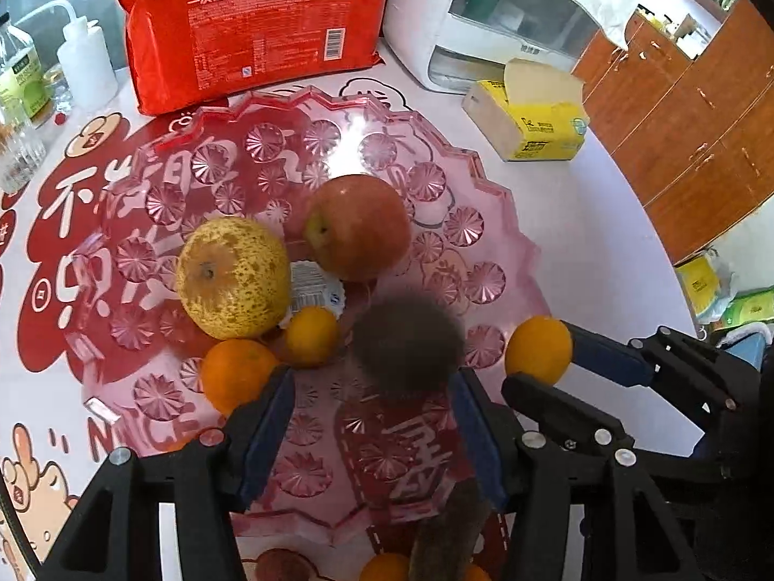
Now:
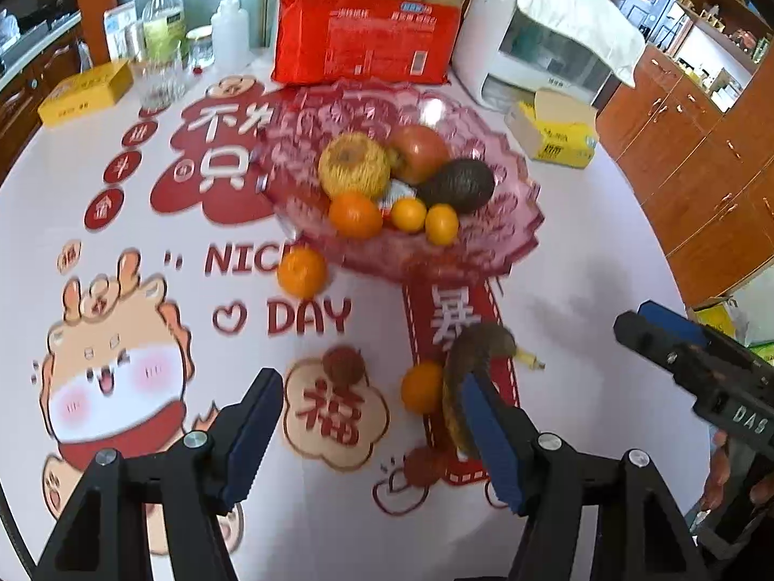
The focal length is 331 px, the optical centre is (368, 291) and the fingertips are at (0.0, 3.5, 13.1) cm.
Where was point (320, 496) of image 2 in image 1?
out of view
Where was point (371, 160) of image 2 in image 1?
[248, 278]
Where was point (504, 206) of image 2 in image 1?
[484, 288]
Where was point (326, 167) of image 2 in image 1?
[183, 296]
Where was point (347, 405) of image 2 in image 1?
out of view
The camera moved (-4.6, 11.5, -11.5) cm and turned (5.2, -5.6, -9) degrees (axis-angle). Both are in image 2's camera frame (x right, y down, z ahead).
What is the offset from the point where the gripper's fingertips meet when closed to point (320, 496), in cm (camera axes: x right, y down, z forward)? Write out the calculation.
In image 1: out of view, so can't triangulate
Estimated depth: about 20.7 cm
Right of the camera: about -3.5 cm
Down from the camera: about 15.1 cm
Offset = (right, down, depth) - fingertips = (-3.5, 15.1, 20.7) - (0.0, 3.5, 13.1) = (-3.5, 11.6, 7.6) cm
Between the fingers? no
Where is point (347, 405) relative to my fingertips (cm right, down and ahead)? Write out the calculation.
In image 1: out of view, so can't triangulate
Estimated depth: about 24.2 cm
Right of the camera: about -1.6 cm
Down from the camera: about 8.7 cm
Offset = (right, down, depth) - fingertips = (-1.6, 8.7, 24.2) - (0.0, 3.5, 13.1) = (-1.6, 5.2, 11.1) cm
Between the fingers? no
